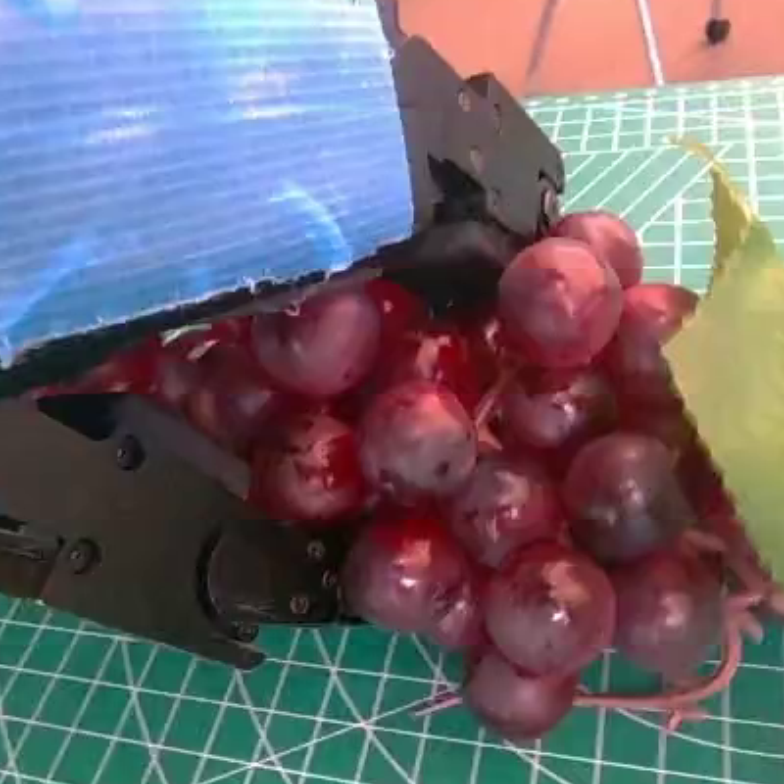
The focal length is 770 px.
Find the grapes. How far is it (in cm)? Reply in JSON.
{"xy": [512, 475], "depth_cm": 10.9}
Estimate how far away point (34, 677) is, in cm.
15.7
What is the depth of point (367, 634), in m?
0.147
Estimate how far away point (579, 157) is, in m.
0.247
